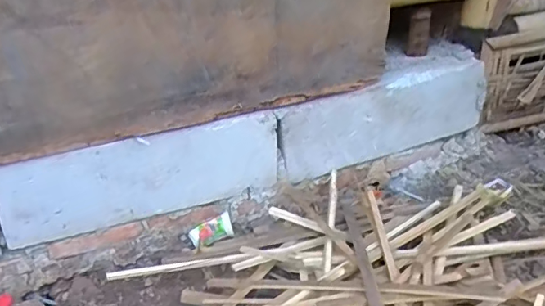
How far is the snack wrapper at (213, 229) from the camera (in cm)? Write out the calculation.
Opposite edges: (191, 242), (231, 222)
True span ≈ 10.2 cm
Span in pixels = √((231 - 191)² + (242 - 222)²) = 45 px
Focal length ≈ 500 px
Depth = focal length · true span / span in pixels = 500 · 10.2 / 45 = 113.3 cm
